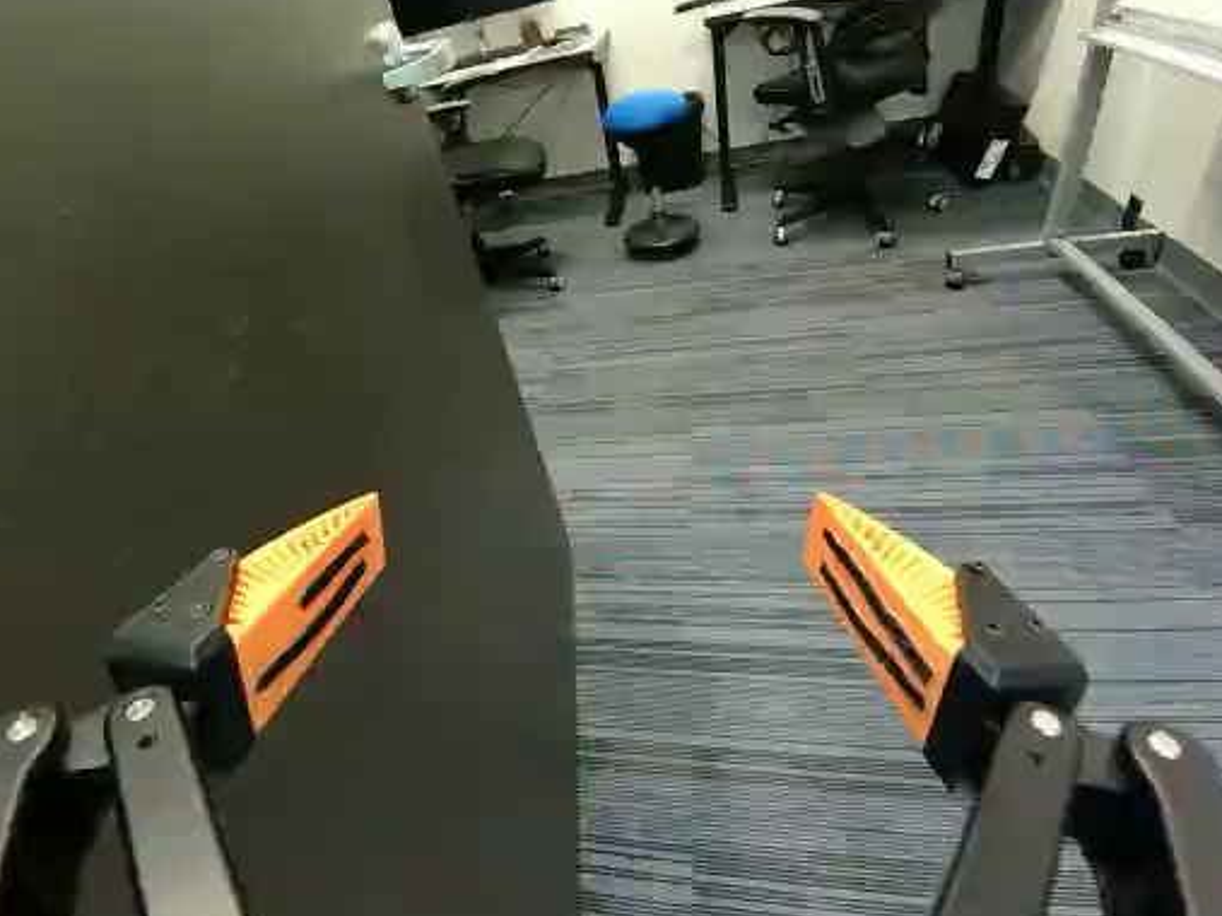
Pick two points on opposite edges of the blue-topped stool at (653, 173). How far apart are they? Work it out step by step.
Actual span ≈ 59.9 cm
Endpoints: (653, 90), (653, 259)
Span in the image = 259 - 90 = 169 px
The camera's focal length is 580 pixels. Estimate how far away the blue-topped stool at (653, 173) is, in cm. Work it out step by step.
Distance from the camera = focal length · actual span / span in the image = 580 · 59.9 / 169 = 205.6 cm
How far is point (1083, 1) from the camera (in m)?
1.862
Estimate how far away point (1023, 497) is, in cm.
114.9
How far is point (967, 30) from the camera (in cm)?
243.0
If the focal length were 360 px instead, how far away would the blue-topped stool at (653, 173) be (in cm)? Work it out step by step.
Distance from the camera = focal length · actual span / span in the image = 360 · 59.9 / 169 = 127.6 cm
